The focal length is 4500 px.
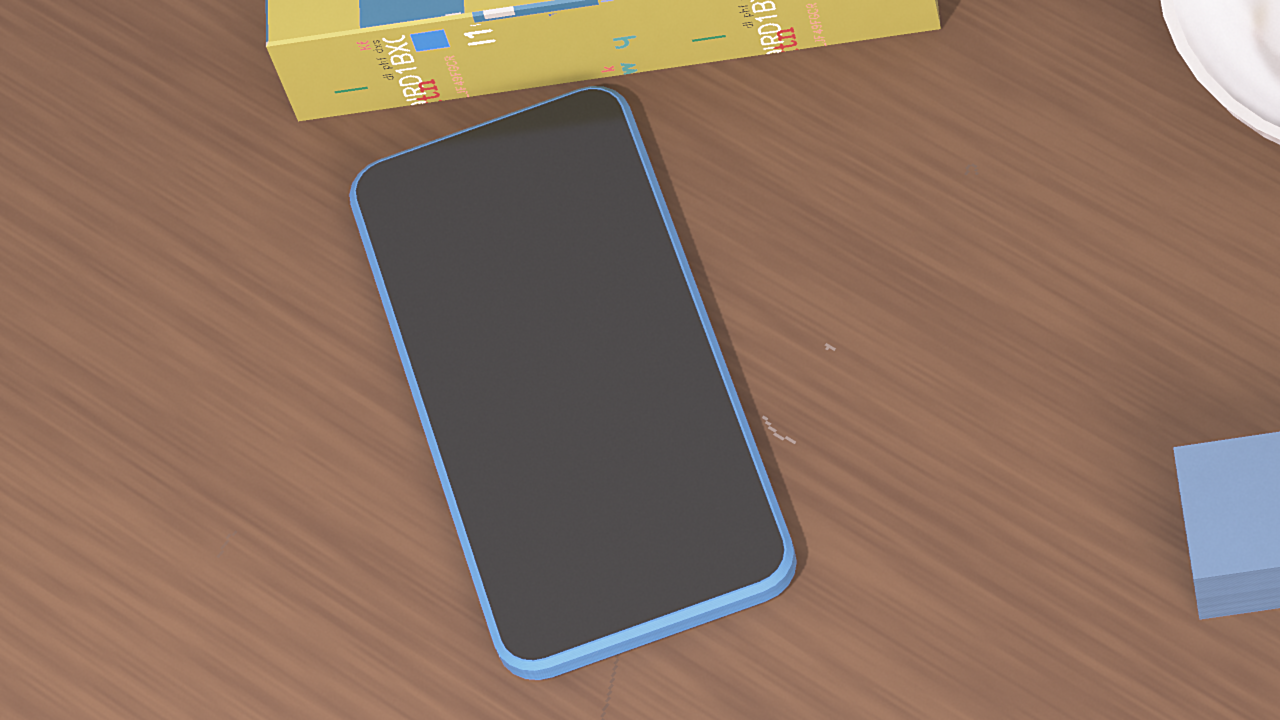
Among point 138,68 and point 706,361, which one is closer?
point 706,361

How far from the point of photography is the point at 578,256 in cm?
112.2

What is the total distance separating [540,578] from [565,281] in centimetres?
8.3

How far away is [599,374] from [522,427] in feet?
0.08

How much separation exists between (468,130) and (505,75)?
1.8cm

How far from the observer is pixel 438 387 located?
43.67 inches

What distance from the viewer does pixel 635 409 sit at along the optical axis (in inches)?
43.17

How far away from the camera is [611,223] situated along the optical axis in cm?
112.5

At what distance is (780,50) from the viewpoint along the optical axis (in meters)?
1.15

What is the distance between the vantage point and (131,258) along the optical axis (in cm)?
115.5

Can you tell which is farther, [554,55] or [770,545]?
[554,55]

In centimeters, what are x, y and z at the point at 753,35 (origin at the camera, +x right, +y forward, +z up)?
(2.9, 114.4, 8.3)

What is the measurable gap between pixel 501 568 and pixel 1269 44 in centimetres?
23.4

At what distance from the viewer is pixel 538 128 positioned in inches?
45.01

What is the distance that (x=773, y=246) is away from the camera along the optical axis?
1.12 m

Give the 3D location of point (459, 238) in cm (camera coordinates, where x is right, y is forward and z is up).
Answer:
(-4.5, 113.0, 3.1)

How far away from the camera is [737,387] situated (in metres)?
1.10

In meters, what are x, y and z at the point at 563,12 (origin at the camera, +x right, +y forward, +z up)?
(-0.019, 1.131, 0.087)

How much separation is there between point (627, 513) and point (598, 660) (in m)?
0.04

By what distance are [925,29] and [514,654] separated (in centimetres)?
20.1
